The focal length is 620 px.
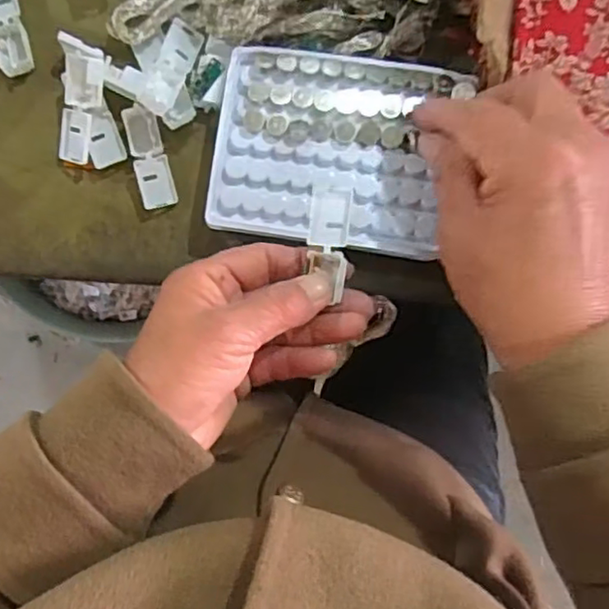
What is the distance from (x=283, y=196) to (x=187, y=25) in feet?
0.364

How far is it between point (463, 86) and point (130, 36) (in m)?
0.178

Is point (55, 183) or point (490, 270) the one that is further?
point (55, 183)

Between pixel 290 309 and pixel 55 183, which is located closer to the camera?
pixel 290 309

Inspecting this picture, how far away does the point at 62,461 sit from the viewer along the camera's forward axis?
0.804 feet

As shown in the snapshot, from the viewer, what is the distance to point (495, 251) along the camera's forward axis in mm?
283

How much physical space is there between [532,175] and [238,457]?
0.225m

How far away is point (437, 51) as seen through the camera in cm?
38.0

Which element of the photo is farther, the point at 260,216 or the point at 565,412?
the point at 260,216

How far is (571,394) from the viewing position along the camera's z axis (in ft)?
0.892

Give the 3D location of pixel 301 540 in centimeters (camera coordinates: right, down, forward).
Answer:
(-0.2, 9.4, 23.4)

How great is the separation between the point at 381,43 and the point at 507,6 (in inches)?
2.33

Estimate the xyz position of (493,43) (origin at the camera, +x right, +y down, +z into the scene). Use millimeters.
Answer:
(84, -118, 332)

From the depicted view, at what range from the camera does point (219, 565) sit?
0.755 ft

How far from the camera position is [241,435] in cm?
41.4

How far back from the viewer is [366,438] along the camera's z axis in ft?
1.373

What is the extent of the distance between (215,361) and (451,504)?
200mm

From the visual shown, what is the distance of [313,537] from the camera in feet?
0.776

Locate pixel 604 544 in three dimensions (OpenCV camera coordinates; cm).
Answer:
(12.6, 10.5, 27.7)

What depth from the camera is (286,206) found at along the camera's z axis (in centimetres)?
34.5

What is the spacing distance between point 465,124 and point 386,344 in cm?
35.8
